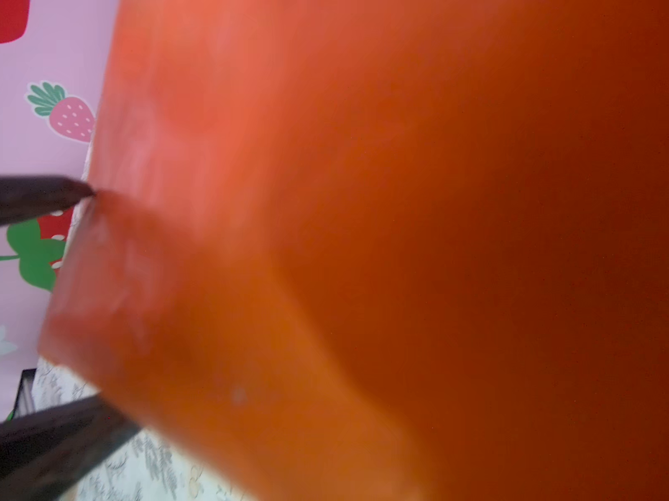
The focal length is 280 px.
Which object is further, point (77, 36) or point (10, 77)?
point (77, 36)

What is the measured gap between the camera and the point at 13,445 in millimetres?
60

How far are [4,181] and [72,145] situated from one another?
54.9 centimetres

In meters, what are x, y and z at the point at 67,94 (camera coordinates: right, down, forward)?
(-0.439, -0.238, 0.432)

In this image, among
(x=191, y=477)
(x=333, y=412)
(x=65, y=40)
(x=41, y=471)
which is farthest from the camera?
(x=65, y=40)

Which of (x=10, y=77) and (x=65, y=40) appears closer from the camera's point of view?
(x=10, y=77)

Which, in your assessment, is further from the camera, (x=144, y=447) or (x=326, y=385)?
(x=144, y=447)

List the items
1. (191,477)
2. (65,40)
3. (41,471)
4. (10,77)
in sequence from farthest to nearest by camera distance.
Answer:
(65,40), (10,77), (191,477), (41,471)

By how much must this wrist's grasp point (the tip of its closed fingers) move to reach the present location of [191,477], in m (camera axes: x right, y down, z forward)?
(-0.074, 0.067, 0.056)

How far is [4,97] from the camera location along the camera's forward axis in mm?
380

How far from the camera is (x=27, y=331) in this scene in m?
0.434

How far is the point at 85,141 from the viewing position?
459 millimetres

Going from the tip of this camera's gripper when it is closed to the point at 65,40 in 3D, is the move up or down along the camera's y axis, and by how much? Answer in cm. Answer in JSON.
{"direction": "up", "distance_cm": 36.3}

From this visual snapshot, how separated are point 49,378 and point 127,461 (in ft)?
0.901

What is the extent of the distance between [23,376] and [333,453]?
2.136 ft

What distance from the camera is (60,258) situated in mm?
453

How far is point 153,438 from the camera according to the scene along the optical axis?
0.180 meters

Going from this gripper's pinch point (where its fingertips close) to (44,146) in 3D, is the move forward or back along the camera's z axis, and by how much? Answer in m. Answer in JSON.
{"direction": "forward", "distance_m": 0.325}

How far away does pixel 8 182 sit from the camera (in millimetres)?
63

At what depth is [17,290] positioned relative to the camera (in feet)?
1.372

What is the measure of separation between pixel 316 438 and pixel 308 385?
0.185ft

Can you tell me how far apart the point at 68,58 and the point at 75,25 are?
52 millimetres

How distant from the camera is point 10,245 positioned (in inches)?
15.95

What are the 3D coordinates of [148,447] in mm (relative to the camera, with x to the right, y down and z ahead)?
(-124, 122, 182)

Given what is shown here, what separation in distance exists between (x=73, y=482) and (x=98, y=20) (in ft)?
2.157

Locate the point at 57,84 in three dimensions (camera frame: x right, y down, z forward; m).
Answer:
(-0.445, -0.249, 0.421)

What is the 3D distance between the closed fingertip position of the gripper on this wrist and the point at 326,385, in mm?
27
